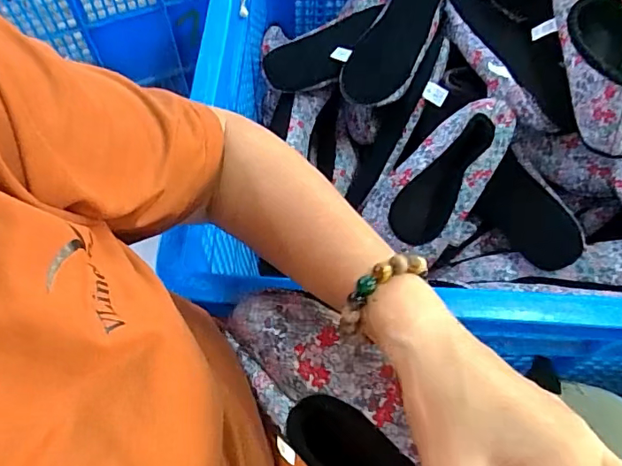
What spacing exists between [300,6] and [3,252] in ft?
2.71

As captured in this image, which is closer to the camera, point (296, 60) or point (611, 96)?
point (611, 96)

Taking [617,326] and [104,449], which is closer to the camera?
[104,449]

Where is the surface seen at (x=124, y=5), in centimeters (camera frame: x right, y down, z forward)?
(-32.1, -38.1, 85.6)

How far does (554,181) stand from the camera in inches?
25.35

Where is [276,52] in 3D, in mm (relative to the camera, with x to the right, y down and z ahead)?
(-53, -252, 728)

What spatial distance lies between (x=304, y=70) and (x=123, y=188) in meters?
0.54

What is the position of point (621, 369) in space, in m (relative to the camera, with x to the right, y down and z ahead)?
(0.319, 0.144, 0.531)

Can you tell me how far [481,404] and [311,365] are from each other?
112 millimetres

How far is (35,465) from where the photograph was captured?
17.3 cm

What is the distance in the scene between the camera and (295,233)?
11.16 inches

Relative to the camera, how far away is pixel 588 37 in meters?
0.58

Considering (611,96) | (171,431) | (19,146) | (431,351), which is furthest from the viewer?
(611,96)

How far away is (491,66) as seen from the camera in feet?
2.04

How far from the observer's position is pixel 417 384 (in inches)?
9.05

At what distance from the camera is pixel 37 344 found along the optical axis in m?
0.17

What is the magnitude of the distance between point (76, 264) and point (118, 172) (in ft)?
0.21

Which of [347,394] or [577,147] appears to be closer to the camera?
[347,394]

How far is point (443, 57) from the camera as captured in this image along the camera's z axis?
695 mm

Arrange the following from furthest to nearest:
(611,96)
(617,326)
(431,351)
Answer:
(611,96) > (617,326) > (431,351)

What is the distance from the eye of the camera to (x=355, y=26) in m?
0.75

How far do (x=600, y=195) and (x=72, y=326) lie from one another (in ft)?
2.10

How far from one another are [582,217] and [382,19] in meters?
0.38
